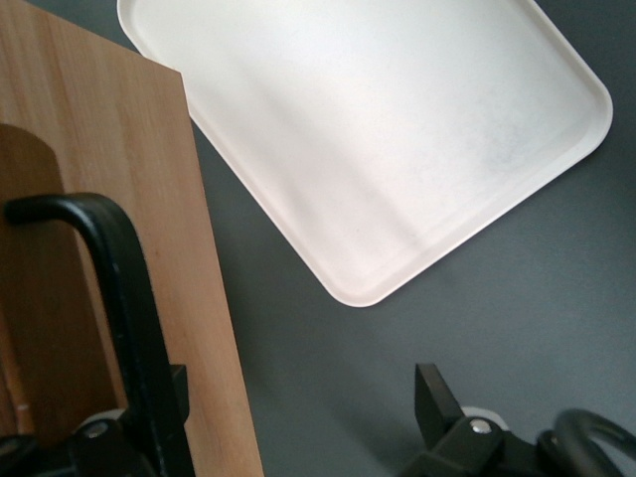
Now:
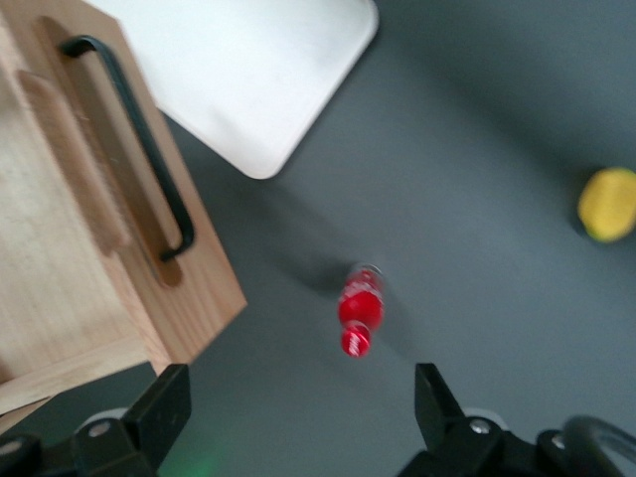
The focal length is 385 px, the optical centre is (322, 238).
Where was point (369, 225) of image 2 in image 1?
[491, 411]
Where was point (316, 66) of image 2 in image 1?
[482, 169]
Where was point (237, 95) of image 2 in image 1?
[346, 178]
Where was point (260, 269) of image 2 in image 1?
[313, 415]
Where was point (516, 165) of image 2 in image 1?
out of view
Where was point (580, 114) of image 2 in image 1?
out of view
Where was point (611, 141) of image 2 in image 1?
out of view
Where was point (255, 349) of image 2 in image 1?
out of view
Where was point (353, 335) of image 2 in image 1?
out of view
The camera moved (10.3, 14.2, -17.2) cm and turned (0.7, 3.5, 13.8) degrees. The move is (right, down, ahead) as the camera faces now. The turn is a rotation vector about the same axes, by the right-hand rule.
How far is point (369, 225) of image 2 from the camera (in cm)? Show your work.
Match in image 1: (491, 411)
Lens distortion: small
With the camera's turn undone = (491, 411) rotated by (-0.7, -3.5, -13.8) degrees = (500, 370)
Shift in y = 370 - 225 = 145 px
Pixels from centre = 370 - 238 = 132 px
Depth = (focal length * move down - pixels from centre * move ahead) / shift = (385 * 14.2 - 132 * (-17.2)) / 145 = (5467 - (-2270.4)) / 145 = 7737.4 / 145 = 53.4 cm
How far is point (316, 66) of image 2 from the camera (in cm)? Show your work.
Match in image 1: (482, 169)
Lens distortion: small
With the camera's turn undone = (482, 169) rotated by (-0.7, -3.5, -13.8) degrees = (435, 143)
Shift in x = 435 - 316 = 119 px
Pixels from centre = 435 - 322 = 113 px
Depth = (focal length * move right - pixels from centre * move ahead) / shift = (385 * 10.3 - 113 * (-17.2)) / 119 = (3965.5 - (-1943.6)) / 119 = 5909.1 / 119 = 49.7 cm
